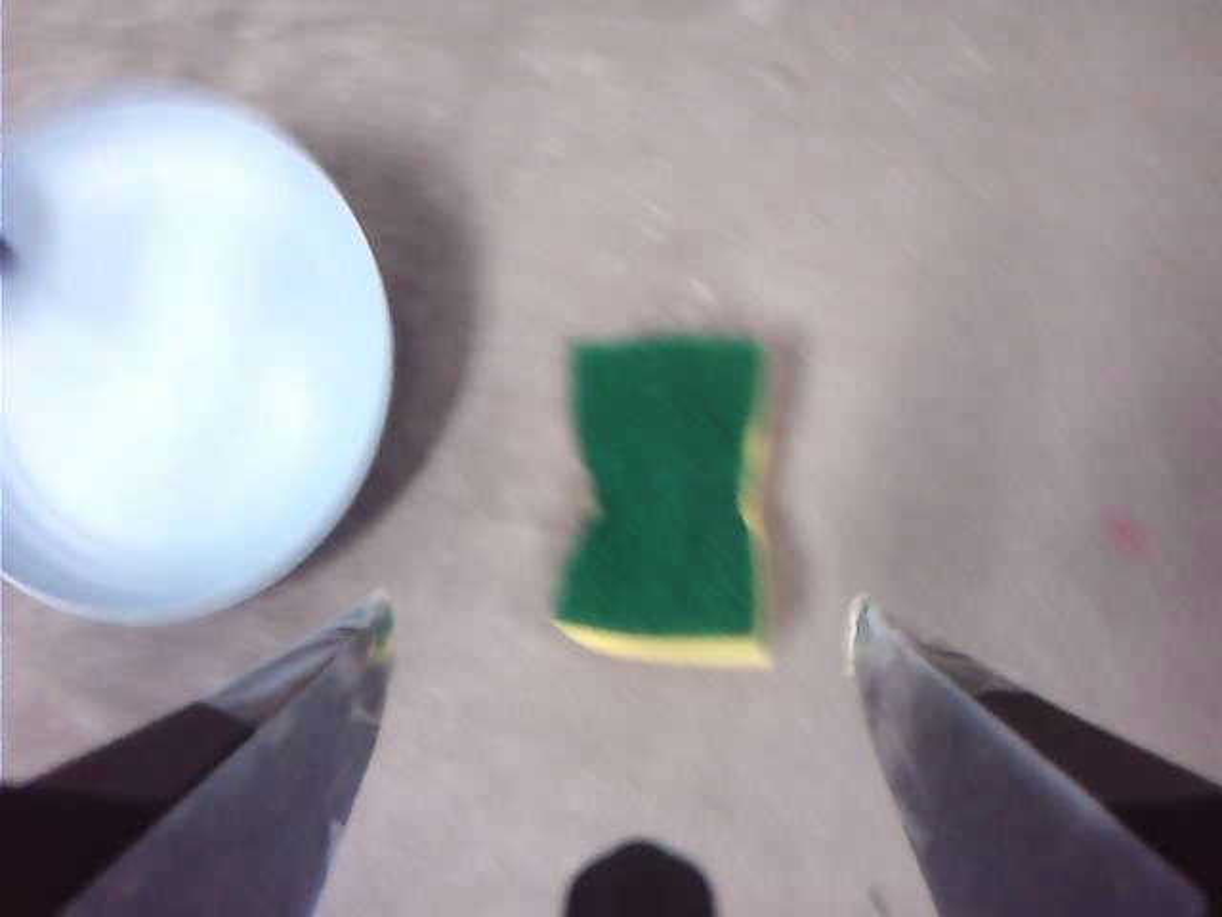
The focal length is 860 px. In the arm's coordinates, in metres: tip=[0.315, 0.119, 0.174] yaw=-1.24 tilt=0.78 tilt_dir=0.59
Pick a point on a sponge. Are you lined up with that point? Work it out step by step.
Sponge: pixel (663, 572)
Going straight down, the gripper lands at: (742, 712)
Error right in the image: about -0.018 m
Error up in the image: about 0.038 m
Image right, in the arm's axes = (cos(yaw), sin(yaw)) = (cos(-1.24), sin(-1.24)) = (0.325, -0.946)
Image up, in the arm's axes = (-sin(yaw), cos(yaw)) = (0.946, 0.325)
Move = error right * image right + error up * image up = -0.018 * (0.325, -0.946) + 0.038 * (0.946, 0.325) = (0.030, 0.029) m
Goal = tip + move = (0.315, 0.119) + (0.030, 0.029) = (0.345, 0.148) m
Length of the move = sqrt(0.030^2 + 0.029^2) = 0.042 m
Lined up (within 0.02 m)? 0.042 >= 0.02, so no
